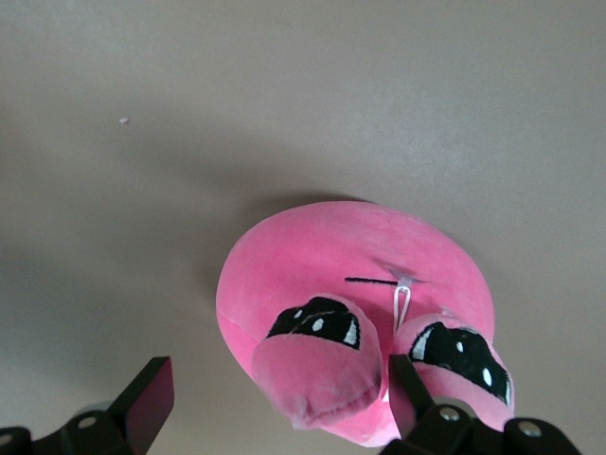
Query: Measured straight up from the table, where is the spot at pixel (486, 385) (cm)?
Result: roughly 16.8 centimeters
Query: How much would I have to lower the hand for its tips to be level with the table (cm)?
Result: roughly 15.6 centimeters
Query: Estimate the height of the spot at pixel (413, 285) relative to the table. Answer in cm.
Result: roughly 12.5 centimeters
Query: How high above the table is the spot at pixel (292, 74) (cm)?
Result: roughly 0.0 centimeters
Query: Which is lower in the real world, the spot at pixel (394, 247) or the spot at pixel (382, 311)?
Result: the spot at pixel (394, 247)
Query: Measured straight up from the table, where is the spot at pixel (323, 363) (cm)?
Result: roughly 18.1 centimeters
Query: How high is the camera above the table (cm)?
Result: roughly 30.2 centimeters
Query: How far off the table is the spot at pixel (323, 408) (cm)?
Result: roughly 19.1 centimeters
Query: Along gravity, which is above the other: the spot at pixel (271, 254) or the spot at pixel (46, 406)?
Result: the spot at pixel (271, 254)
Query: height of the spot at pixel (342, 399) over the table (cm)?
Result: roughly 18.9 centimeters
